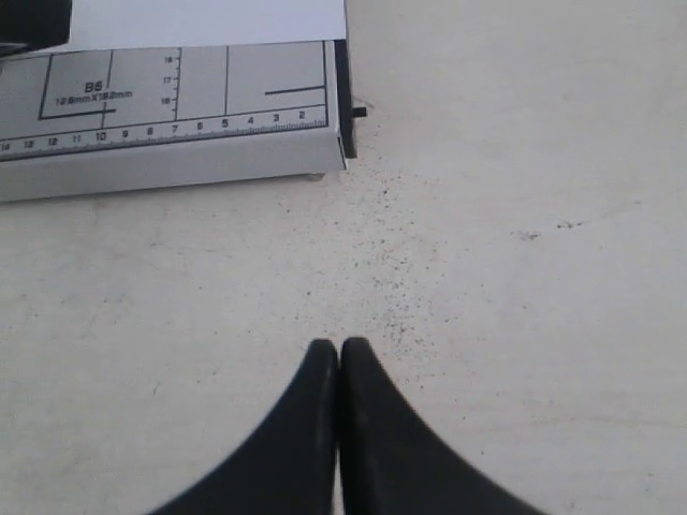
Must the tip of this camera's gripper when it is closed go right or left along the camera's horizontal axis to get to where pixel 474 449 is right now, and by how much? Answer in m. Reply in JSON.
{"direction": "right", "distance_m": 0.048}

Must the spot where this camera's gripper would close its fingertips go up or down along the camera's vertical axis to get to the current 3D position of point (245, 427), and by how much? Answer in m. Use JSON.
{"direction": "down", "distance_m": 0.041}

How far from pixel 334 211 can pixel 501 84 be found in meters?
0.096

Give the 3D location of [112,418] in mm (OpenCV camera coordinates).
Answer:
(-90, 72, 209)

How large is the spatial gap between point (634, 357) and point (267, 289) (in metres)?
0.141

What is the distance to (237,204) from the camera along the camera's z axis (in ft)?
0.773

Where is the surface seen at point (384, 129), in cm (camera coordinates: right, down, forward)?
(2.0, -4.8, 24.0)

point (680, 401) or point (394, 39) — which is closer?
point (680, 401)

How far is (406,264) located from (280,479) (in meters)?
0.155

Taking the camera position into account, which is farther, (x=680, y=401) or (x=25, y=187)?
(x=25, y=187)

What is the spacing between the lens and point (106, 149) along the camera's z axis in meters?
0.208

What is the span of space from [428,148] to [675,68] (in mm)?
111

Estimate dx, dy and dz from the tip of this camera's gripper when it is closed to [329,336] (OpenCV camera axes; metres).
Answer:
(-0.004, 0.008, 0.089)

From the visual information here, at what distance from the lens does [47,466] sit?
0.206m

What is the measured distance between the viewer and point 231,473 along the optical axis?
0.221 feet

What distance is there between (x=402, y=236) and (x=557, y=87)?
97mm

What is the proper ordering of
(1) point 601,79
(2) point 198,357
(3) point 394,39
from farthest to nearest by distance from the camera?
(3) point 394,39 > (1) point 601,79 > (2) point 198,357

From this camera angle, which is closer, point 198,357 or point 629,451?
point 629,451

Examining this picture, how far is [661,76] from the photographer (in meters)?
0.230

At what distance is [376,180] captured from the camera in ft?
0.758

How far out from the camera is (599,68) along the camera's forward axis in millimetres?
236

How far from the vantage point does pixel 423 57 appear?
250 millimetres

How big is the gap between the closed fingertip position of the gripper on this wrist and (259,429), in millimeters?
42

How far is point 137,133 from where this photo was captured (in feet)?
0.686

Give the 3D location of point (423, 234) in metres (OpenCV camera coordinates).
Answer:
(0.034, 0.000, 0.219)

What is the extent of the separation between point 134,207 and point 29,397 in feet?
0.291

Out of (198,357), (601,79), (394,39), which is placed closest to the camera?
(198,357)
